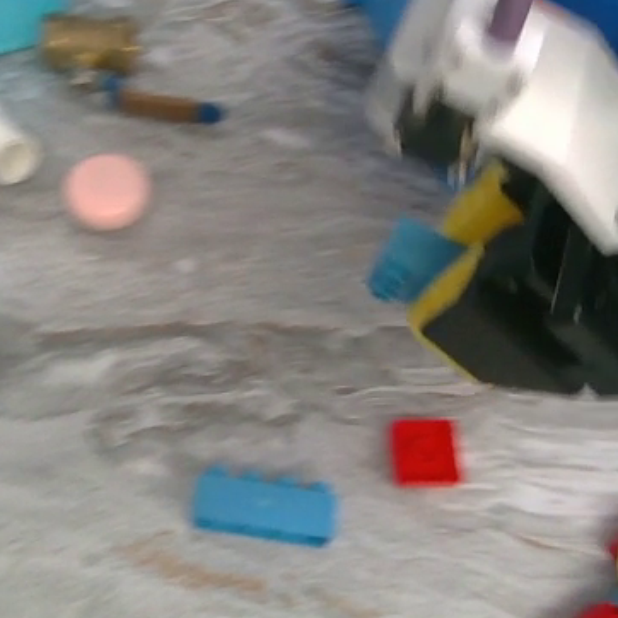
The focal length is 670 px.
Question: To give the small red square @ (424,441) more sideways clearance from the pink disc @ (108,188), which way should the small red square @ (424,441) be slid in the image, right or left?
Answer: right

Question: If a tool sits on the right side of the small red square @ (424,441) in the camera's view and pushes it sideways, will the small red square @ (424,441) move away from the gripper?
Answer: no

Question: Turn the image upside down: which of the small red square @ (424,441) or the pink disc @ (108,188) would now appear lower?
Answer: the pink disc

